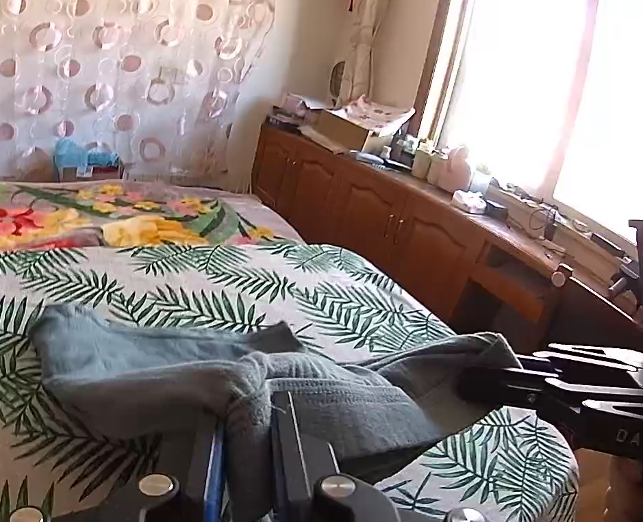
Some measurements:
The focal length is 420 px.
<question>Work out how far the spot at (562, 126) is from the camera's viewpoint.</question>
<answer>169.7 cm</answer>
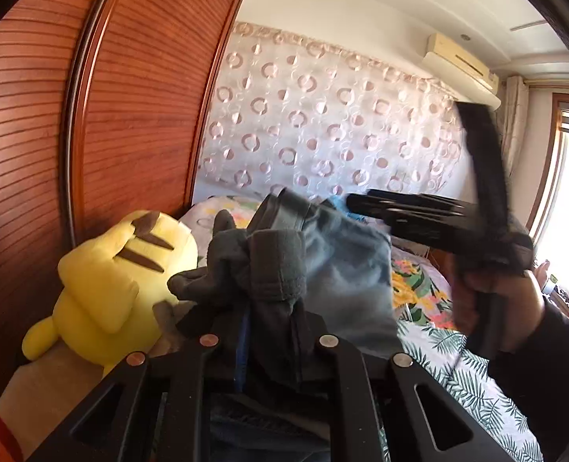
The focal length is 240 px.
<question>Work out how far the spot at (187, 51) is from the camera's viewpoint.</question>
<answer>59.7 cm</answer>
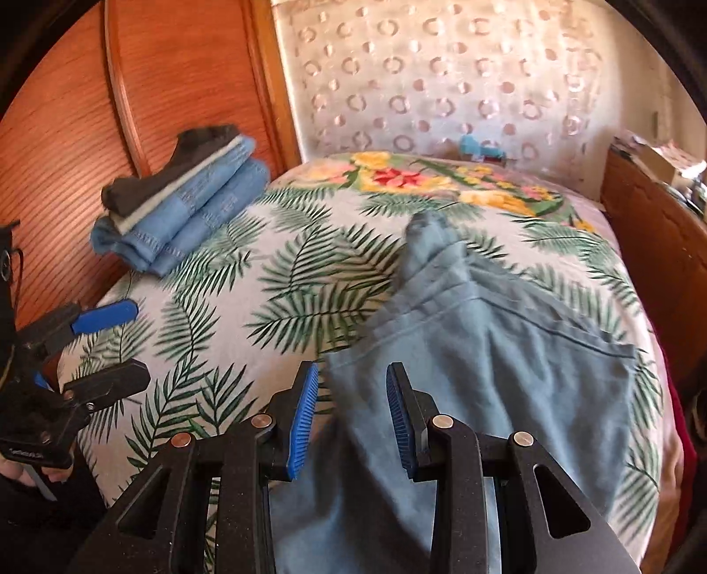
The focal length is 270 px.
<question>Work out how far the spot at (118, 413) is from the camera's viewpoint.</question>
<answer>17.1 cm</answer>
